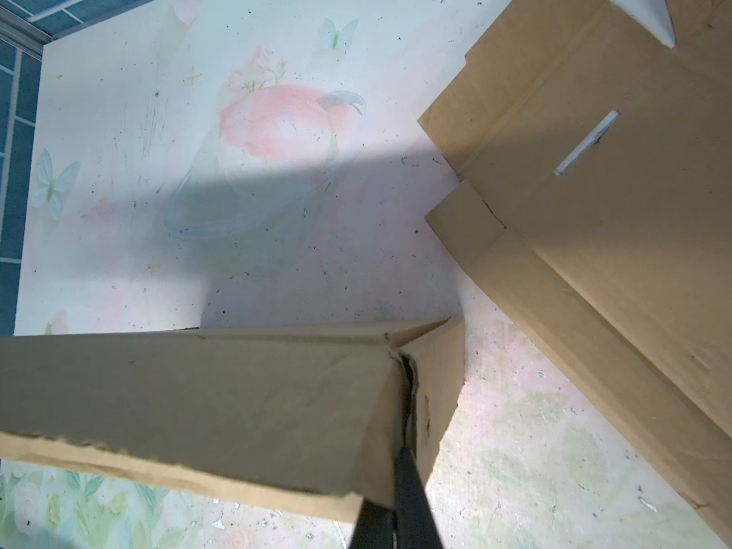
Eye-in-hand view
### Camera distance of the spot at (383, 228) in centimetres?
28.4 centimetres.

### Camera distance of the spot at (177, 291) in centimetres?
37.9 centimetres.

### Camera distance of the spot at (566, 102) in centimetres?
23.1 centimetres.

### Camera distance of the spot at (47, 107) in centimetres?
52.6 centimetres.

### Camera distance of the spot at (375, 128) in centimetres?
29.8 centimetres.

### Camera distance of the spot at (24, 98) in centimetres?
58.0 centimetres.

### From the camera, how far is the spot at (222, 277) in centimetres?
35.4 centimetres.

